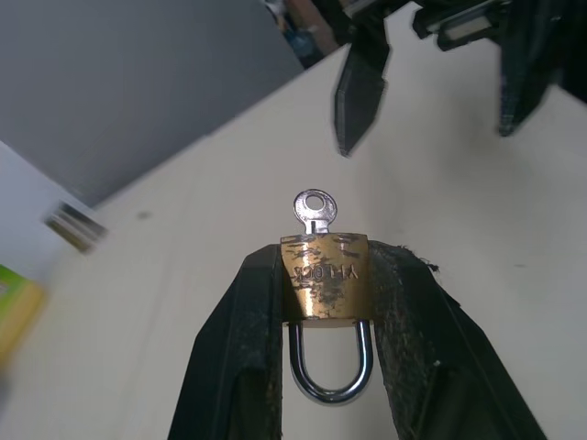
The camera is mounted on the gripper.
For this photo, is the point at 77,238 or the tiny yellow brass padlock at 326,277 closer to the camera?
=> tiny yellow brass padlock at 326,277
For this photo, is the point at 343,398 or the point at 514,80 closer to the camera?
=> point at 343,398
In three-dimensional space, how far apart are the point at 423,318 and the tiny yellow brass padlock at 326,277? Use cm. Number only.
=> 2.9
Compute the norm of the vector from the point at 426,314 to the point at 514,80. Use cm. Number only.
=> 9.3
From this vantage point, how far off is the point at 426,314? Use cm. Number only.
=> 6.5
Say the depth of the point at 259,289. Use cm. Number only.
=> 7.4
At what distance from the camera does the point at 486,341 appear? Use cm. Number only.
=> 6.3
Give an estimate of the distance between the point at 259,289 and the point at 343,398. Use cm. Number only.
=> 3.6
